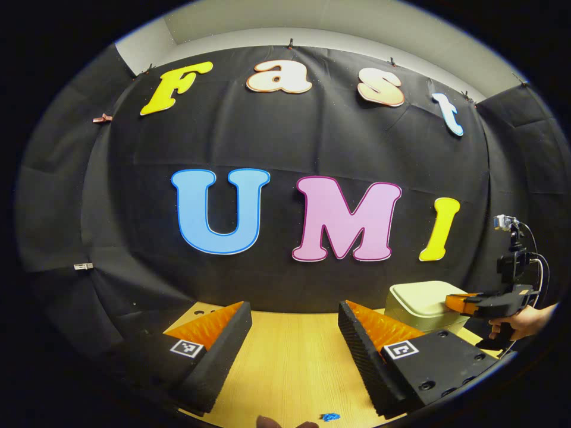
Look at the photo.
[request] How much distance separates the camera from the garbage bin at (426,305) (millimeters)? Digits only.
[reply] 302
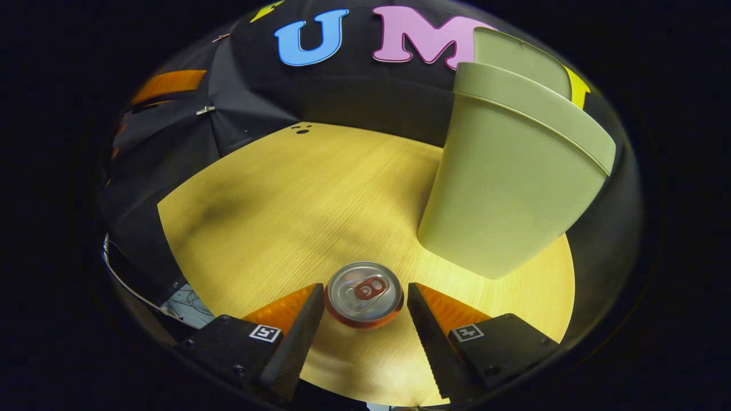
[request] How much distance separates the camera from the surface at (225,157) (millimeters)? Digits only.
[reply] 521
